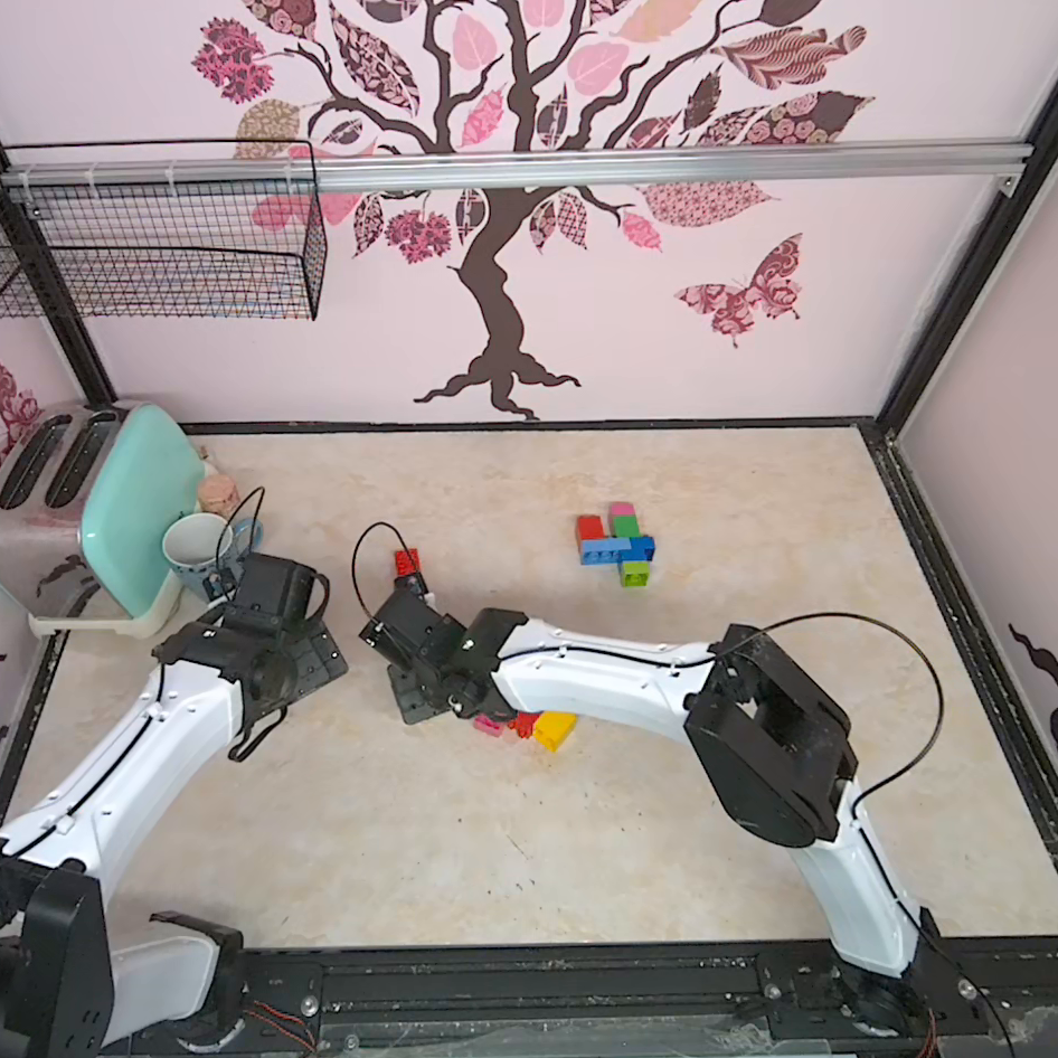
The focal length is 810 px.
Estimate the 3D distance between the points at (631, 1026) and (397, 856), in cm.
27.0
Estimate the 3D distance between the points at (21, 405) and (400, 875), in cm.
72.9
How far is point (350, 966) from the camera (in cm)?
78.5
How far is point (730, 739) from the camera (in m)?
0.510
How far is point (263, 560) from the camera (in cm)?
68.4
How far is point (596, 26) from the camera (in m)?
0.845
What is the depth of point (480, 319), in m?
1.143
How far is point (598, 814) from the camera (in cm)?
87.1
